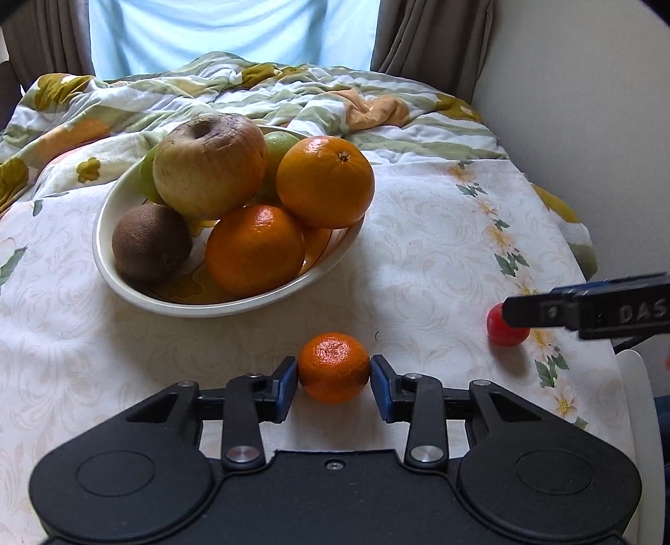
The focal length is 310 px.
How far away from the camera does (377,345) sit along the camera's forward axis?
0.18 meters

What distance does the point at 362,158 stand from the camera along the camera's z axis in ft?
0.54

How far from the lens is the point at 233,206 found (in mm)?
165

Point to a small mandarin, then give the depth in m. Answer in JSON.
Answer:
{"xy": [334, 367], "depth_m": 0.135}

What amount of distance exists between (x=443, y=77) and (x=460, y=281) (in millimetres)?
1265

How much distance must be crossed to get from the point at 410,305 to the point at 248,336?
4.07 inches

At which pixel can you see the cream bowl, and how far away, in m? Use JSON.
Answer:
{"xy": [126, 289], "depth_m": 0.142}

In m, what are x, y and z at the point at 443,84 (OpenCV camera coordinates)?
(0.461, -0.887, 1.056)

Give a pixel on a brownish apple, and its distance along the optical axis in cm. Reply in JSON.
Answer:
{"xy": [210, 164], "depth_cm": 14.2}

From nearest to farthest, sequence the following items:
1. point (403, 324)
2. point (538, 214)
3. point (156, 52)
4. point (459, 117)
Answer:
point (403, 324) < point (538, 214) < point (459, 117) < point (156, 52)

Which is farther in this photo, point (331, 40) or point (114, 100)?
point (331, 40)

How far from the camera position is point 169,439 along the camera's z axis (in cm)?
6.1

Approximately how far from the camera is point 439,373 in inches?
6.93

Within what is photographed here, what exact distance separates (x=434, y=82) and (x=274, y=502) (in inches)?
56.57

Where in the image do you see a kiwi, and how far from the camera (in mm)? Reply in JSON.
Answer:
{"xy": [152, 242], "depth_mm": 155}

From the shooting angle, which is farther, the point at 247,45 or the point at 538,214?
the point at 247,45

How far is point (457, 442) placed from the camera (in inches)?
6.01

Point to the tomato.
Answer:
(507, 333)

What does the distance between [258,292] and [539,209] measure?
0.29 meters

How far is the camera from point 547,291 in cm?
22.1

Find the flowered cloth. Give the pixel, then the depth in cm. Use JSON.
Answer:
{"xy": [419, 252], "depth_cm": 22.7}

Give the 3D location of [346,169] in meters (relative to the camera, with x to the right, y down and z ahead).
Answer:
(0.006, -0.065, 0.156)

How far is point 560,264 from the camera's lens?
233 millimetres
